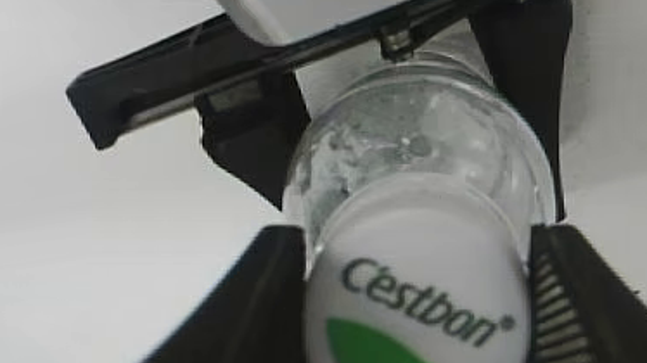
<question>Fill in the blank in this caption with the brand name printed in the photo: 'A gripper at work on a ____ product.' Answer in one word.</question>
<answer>C'estbon</answer>
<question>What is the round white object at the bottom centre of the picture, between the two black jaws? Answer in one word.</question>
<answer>Cap</answer>
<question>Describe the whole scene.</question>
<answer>A clear container with a white top, printed with dark lettering and a green shape, sits between two black gripper jaws. Behind it are other black parts and a white object at the top edge. The background is plain and pale.</answer>
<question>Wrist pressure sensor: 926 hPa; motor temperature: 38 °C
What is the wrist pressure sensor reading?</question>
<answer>926 hPa</answer>
